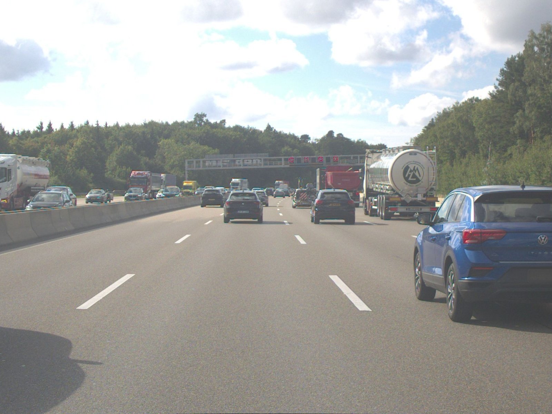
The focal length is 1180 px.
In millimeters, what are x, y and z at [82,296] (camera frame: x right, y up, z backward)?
(-2718, -1246, -16614)

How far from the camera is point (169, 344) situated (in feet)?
37.8

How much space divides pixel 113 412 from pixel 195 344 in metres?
3.58

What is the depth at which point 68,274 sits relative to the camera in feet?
67.1

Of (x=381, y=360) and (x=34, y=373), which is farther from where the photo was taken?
(x=381, y=360)

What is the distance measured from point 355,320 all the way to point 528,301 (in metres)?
2.80

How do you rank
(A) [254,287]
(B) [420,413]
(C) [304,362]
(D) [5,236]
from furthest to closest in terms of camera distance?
(D) [5,236], (A) [254,287], (C) [304,362], (B) [420,413]

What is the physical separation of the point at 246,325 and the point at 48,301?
3750 mm

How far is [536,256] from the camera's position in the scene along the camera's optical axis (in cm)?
1148

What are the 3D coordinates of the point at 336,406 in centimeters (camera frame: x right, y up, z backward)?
(42, -138, -826)

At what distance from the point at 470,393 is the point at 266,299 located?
7.52 meters

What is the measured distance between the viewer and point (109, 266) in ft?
74.3

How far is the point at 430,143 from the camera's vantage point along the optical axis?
2226 inches

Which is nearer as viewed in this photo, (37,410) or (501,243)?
(37,410)

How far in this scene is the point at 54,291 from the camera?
17.4 m

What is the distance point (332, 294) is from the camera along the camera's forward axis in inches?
674

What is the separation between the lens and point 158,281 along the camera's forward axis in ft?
62.5

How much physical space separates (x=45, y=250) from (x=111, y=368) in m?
18.2

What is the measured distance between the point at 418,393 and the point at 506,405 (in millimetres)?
754

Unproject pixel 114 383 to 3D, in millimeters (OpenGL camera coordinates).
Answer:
(-1276, -1381, -9305)

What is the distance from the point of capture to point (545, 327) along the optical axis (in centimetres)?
1317

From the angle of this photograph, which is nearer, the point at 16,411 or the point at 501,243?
the point at 16,411

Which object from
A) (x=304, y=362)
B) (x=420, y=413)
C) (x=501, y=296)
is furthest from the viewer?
(x=501, y=296)
